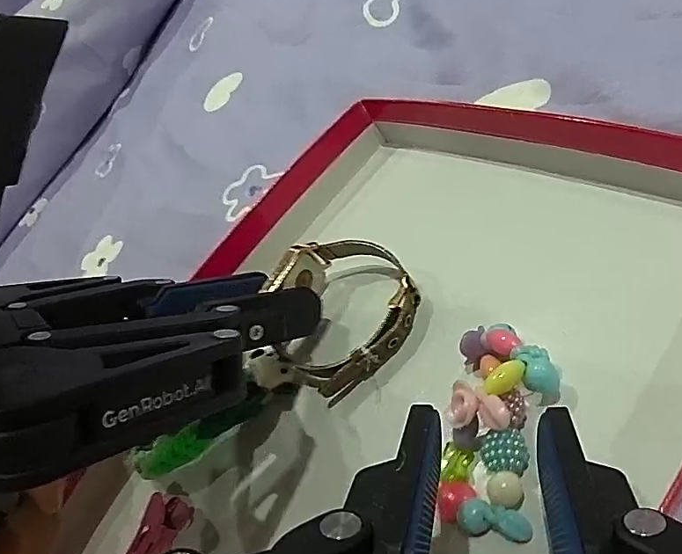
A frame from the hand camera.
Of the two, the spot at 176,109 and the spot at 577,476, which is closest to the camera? the spot at 577,476
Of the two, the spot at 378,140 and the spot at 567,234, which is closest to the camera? the spot at 567,234
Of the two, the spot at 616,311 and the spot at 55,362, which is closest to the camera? the spot at 55,362
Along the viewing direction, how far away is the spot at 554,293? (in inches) 6.6 in
